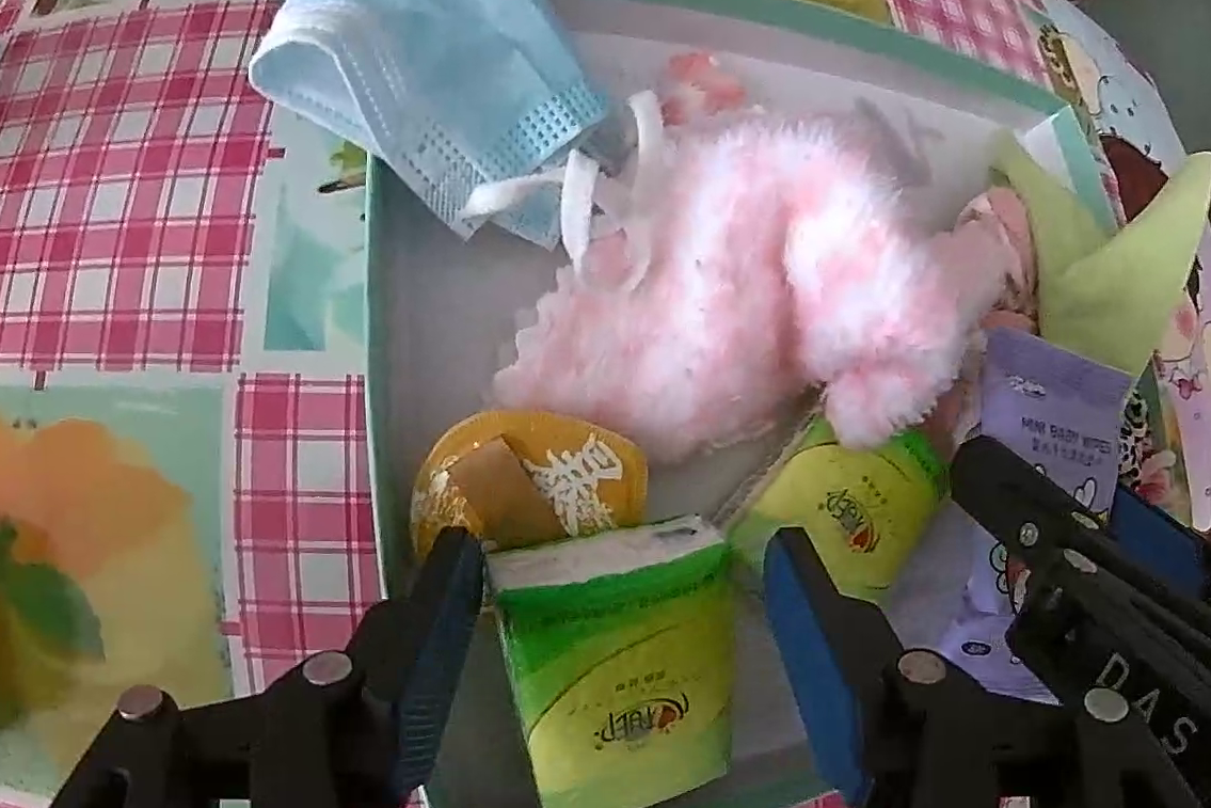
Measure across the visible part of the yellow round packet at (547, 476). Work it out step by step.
Real size ≈ 4.9 cm
Endpoints: (414, 486), (647, 469)
Apparent size = √((647 − 414)² + (486 − 469)²) = 234 px
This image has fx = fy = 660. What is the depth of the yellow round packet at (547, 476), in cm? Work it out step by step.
Distance = focal length × real size ÷ apparent size = 660 × 4.9 ÷ 234 = 13.8 cm
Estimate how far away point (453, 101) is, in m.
0.14
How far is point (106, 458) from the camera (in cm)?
12.7
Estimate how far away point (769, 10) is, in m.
0.19
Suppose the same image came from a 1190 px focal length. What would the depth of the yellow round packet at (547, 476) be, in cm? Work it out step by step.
Distance = focal length × real size ÷ apparent size = 1190 × 4.9 ÷ 234 = 24.9 cm
